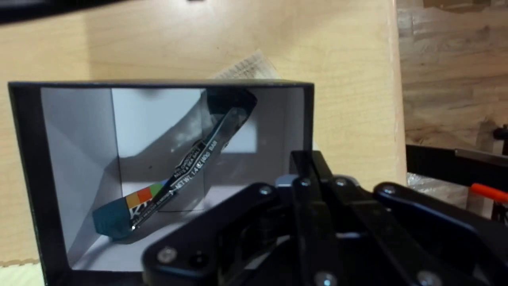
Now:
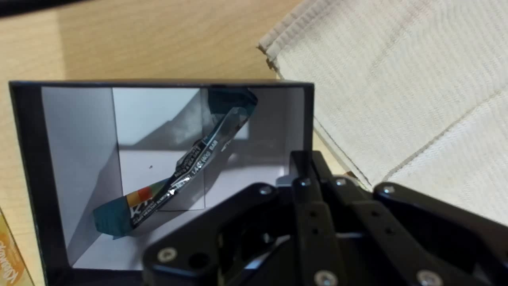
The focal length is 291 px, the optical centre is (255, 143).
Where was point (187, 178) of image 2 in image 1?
moved
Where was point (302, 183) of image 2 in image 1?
on the gripper
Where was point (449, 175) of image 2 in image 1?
hidden
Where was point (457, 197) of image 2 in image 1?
hidden
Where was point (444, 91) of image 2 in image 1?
hidden
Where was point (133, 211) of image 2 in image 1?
moved
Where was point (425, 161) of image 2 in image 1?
hidden
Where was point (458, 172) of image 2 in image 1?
hidden
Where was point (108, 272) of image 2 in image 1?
moved
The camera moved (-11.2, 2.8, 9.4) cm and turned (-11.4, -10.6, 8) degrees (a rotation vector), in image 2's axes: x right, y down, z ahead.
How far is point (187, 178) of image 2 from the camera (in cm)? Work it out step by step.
In image 1: it moved, so can't triangulate
Depth ≈ 20.0 cm
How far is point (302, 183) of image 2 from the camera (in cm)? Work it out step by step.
In image 1: it moves with the camera, so can't triangulate
Depth ≈ 12.6 cm
